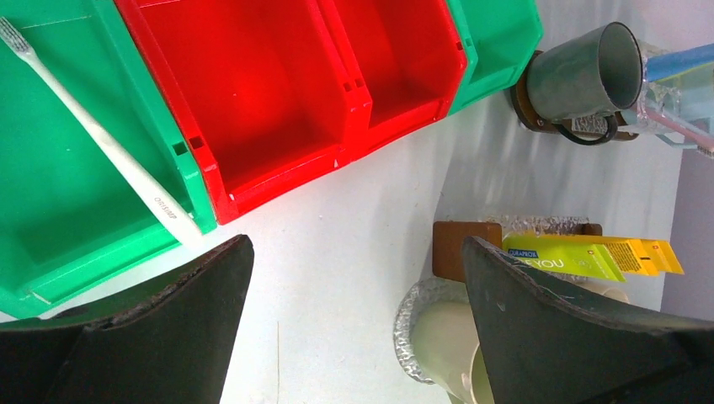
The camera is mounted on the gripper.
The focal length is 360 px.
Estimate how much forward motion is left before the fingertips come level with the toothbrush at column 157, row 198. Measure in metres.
0.065 m ahead.

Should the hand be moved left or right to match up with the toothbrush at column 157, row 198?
Left, judging by the image.

